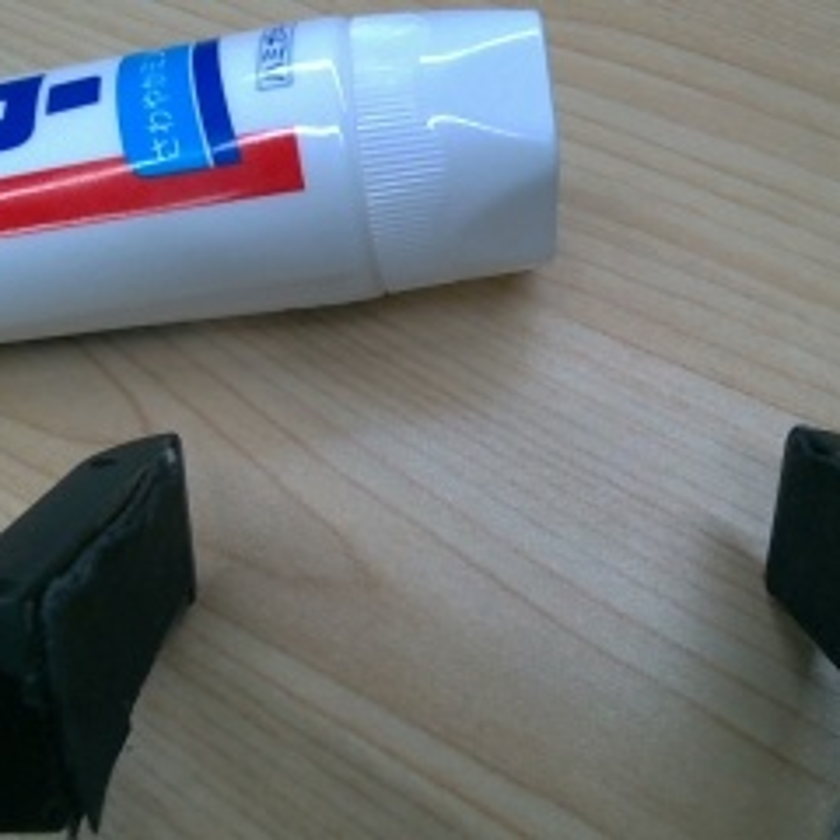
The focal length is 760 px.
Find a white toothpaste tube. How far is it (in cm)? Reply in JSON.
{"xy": [302, 166], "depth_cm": 9.6}
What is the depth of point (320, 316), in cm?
12.7
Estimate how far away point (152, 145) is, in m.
0.10
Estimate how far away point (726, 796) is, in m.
0.10
